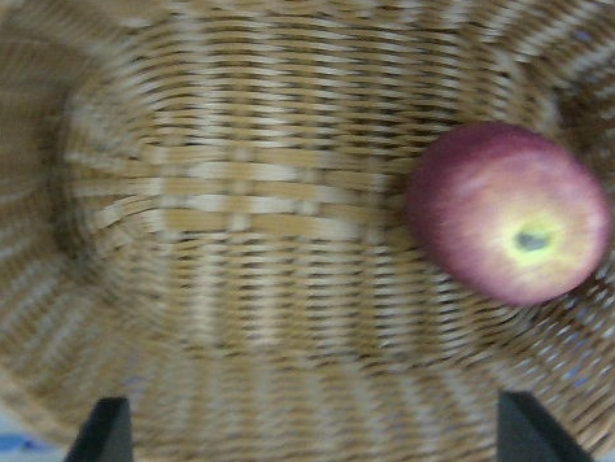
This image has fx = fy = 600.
* **EE-frame delta to the red apple at <510, 213>:** 83mm to the right; 40mm up; 81mm forward
